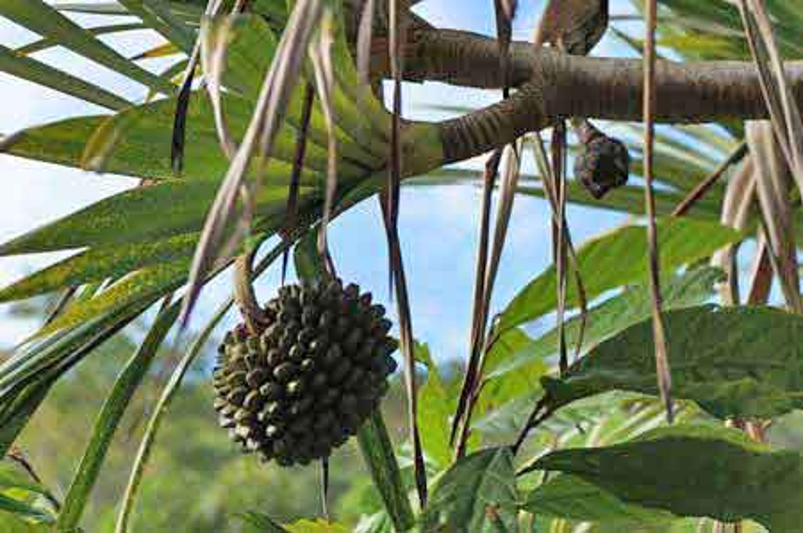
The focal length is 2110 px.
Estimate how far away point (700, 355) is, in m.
1.674
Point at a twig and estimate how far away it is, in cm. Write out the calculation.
Pixel: (711, 180)
Opposite edges: (673, 214), (746, 145)
Span in pixels = sqrt((746 - 673)**2 + (214 - 145)**2) = 100 px
Physical span ~ 11.9 cm
Distance from the camera = focal length * physical span / span in pixels = 2110 * 11.9 / 100 = 251.1 cm
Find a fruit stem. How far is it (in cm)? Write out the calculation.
Pixel: (247, 293)
Opposite edges: (241, 255), (254, 332)
Span in pixels = sqrt((254 - 241)**2 + (332 - 255)**2) = 78 px
Physical span ~ 6.3 cm
Distance from the camera = focal length * physical span / span in pixels = 2110 * 6.3 / 78 = 170.4 cm
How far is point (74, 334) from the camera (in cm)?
182.1
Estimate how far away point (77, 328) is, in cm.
182.5
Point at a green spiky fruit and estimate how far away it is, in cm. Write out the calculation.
Pixel: (304, 373)
Opposite edges: (236, 441), (372, 305)
Span in pixels = sqrt((372 - 236)**2 + (441 - 305)**2) = 192 px
Physical span ~ 15.3 cm
Distance from the camera = focal length * physical span / span in pixels = 2110 * 15.3 / 192 = 168.1 cm
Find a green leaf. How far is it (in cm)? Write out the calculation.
Pixel: (620, 264)
Opposite edges: (502, 314), (730, 229)
Span in pixels = sqrt((730 - 502)**2 + (314 - 229)**2) = 243 px
Physical span ~ 23.2 cm
Distance from the camera = focal length * physical span / span in pixels = 2110 * 23.2 / 243 = 201.4 cm
